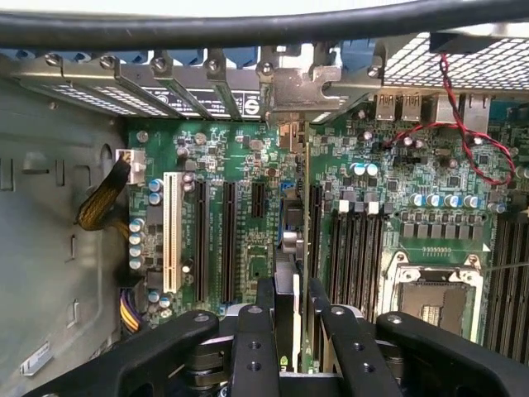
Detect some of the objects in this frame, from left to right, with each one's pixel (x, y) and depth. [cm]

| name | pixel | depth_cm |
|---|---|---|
| yellow and black cable | [99, 211] | 17.2 |
| yellow and black cable | [131, 319] | 20.8 |
| green computer motherboard | [412, 228] | 23.4 |

